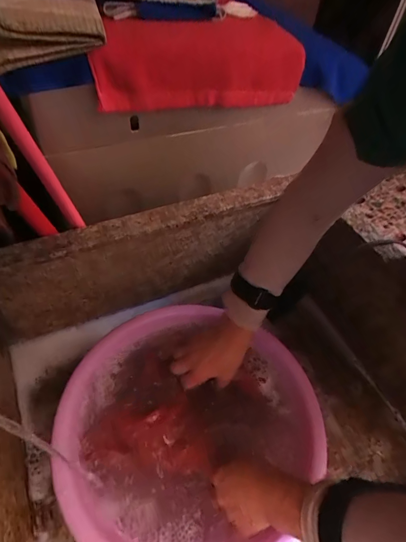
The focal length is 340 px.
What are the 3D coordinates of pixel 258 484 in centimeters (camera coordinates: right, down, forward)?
(5.9, 22.8, 36.8)

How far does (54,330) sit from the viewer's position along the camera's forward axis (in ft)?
1.966

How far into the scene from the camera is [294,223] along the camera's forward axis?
0.391 metres

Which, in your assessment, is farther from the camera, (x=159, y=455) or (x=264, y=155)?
(x=264, y=155)

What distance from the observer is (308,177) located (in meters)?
0.372

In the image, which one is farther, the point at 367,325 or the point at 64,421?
the point at 367,325

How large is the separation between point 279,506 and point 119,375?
0.259m

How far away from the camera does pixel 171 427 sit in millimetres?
461

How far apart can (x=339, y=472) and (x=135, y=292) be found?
1.426 feet

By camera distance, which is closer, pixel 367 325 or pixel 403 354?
pixel 403 354

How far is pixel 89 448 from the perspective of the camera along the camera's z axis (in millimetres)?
438

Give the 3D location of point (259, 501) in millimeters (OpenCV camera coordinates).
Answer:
(59, 241, 362)

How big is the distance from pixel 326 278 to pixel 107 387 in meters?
0.431

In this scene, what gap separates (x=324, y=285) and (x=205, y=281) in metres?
0.232

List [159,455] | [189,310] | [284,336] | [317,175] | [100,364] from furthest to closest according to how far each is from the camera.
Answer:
[284,336] > [189,310] > [100,364] > [159,455] > [317,175]

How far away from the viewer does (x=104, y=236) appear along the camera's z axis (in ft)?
1.582

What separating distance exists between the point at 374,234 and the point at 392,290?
0.087 m

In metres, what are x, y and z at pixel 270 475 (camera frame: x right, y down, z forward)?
(0.072, 0.217, 0.366)

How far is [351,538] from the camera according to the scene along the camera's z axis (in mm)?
263

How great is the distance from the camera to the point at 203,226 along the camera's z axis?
57.7 centimetres

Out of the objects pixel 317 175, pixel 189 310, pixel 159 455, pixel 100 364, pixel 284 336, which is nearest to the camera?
pixel 317 175

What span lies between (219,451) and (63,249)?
0.332 m

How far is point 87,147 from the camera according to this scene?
491 mm
